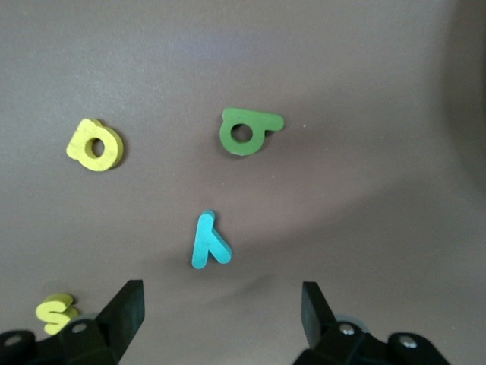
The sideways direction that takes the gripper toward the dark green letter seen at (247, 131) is right.
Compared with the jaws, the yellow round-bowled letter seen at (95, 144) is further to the left in the image.
